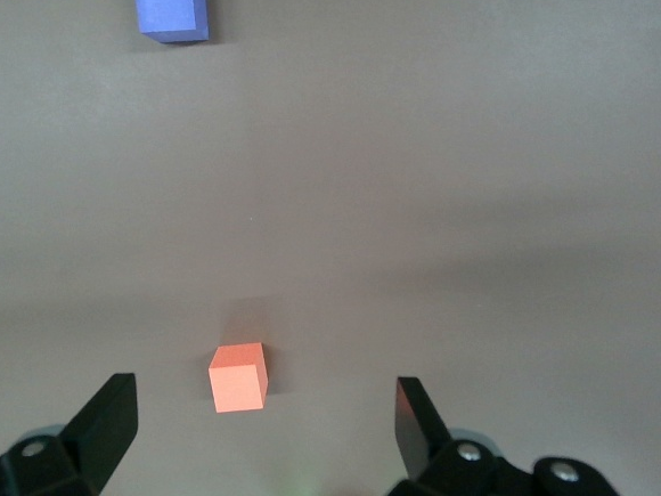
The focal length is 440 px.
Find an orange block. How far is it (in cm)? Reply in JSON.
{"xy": [237, 375], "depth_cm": 55.3}
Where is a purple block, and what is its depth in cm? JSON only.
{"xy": [170, 3], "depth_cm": 45.2}
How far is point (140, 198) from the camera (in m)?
0.561
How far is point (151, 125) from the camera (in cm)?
54.0
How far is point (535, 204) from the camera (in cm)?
55.3
